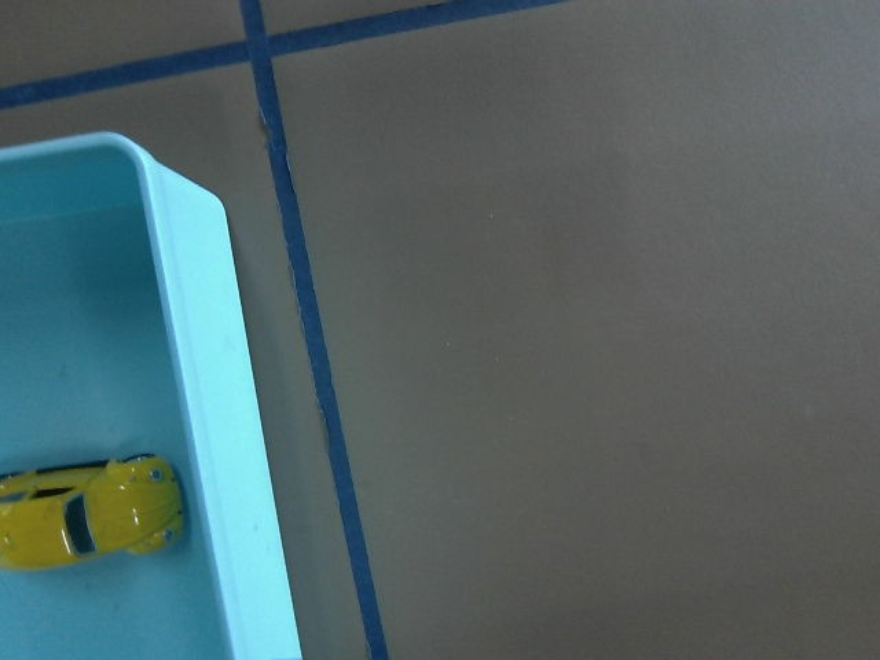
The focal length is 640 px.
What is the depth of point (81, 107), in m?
0.32
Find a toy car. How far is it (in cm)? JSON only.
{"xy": [65, 514], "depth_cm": 30.8}
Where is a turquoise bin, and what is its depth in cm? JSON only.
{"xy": [127, 360], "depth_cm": 33.5}
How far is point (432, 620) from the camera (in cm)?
34.7
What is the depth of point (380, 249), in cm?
32.7
